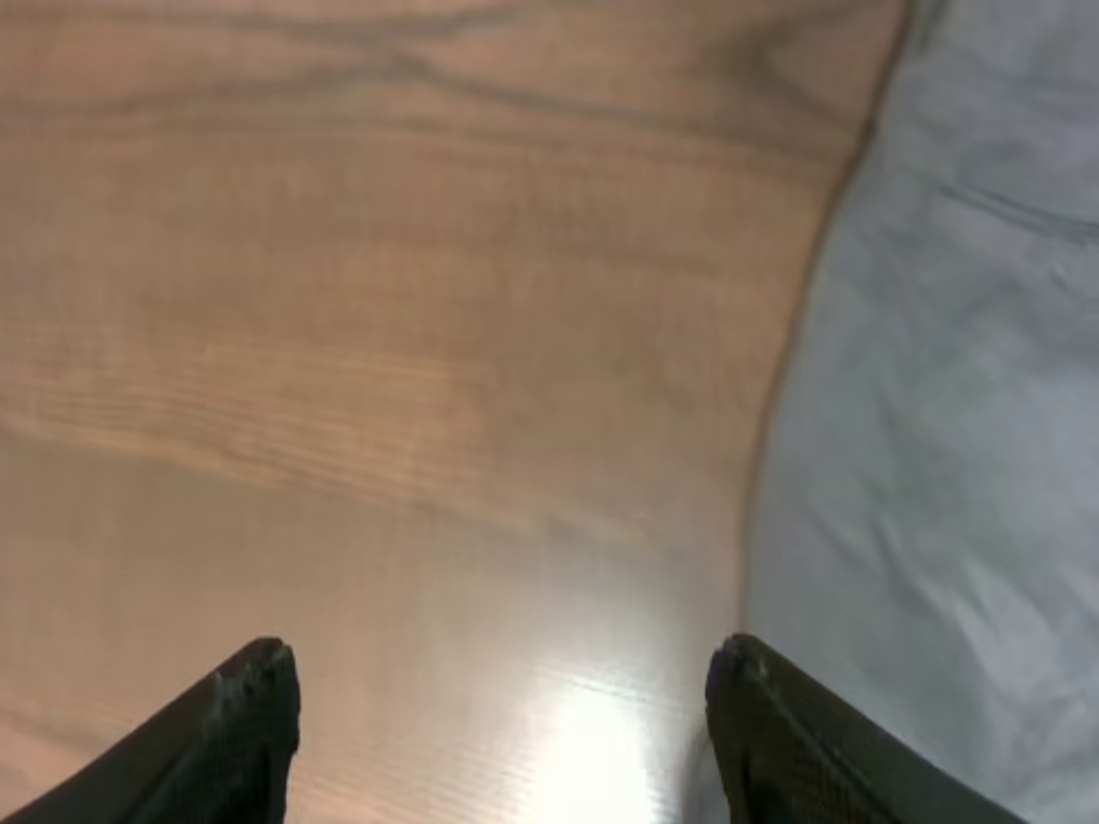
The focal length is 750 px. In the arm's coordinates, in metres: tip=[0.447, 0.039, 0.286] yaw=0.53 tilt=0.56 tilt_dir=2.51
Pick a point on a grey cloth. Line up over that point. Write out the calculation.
Grey cloth: at (990, 534)
Going straight down, the gripper lands at: (643, 509)
Offset right in the image ≈ 0.159 m
Offset up in the image ≈ -0.007 m
Image right, in the arm's axes = (cos(yaw), sin(yaw)) = (cos(0.53), sin(0.53)) = (0.863, 0.506)
Image up, in the arm's axes = (-sin(yaw), cos(yaw)) = (-0.506, 0.863)
Move = offset right · image right + offset up · image up = 0.159 · (0.863, 0.506) + (-0.007) · (-0.506, 0.863) = (0.141, 0.074) m
Target = tip + move = (0.447, 0.039) + (0.141, 0.074) = (0.588, 0.113) m
Distance to move = √(0.141² + 0.074²) = 0.159 m
Lined up already (within 0.02 m)? 0.159 ≥ 0.02, so no
